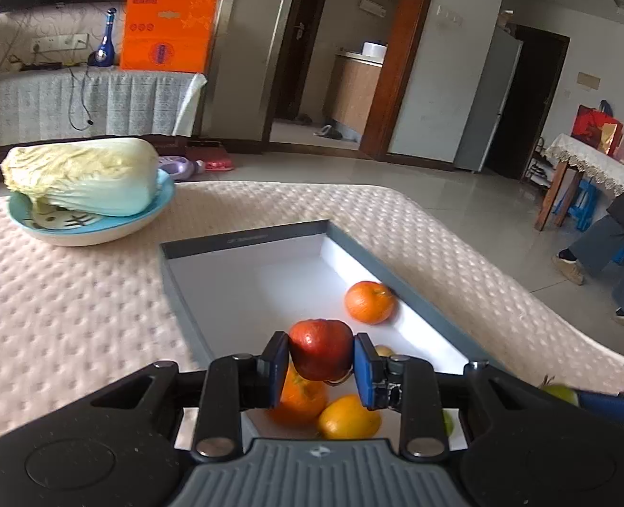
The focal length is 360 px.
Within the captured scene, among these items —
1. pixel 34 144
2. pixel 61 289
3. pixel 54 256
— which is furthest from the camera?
pixel 34 144

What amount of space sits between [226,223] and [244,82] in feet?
5.996

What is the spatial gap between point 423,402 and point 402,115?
282.6 centimetres

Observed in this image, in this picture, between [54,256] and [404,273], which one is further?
[404,273]

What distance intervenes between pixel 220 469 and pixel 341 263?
1.000ft

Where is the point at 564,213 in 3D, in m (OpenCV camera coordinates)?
(2.122, -0.350, 2.433)

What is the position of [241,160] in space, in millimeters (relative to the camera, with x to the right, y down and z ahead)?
(-430, -568, 2085)

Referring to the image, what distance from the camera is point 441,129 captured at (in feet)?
9.256

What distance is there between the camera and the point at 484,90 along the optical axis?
276.5 cm

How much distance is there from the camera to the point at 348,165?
8.227 feet

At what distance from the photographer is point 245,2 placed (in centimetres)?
162.5

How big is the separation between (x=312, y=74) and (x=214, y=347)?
11.705 ft

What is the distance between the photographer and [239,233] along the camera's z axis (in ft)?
1.007

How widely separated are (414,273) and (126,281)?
30.3 cm

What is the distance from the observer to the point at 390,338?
0.290 meters

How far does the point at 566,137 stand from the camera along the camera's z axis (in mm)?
1910

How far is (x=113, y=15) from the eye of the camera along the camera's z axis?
1.281 meters

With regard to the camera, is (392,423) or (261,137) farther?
(261,137)

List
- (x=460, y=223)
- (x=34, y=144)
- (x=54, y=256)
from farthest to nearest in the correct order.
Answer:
(x=460, y=223)
(x=34, y=144)
(x=54, y=256)

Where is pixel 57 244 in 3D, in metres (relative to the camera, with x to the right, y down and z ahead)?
(-0.260, -0.010, 0.294)

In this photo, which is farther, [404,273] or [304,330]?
[404,273]

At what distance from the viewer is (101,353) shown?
0.694 feet

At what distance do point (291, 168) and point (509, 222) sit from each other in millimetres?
1617
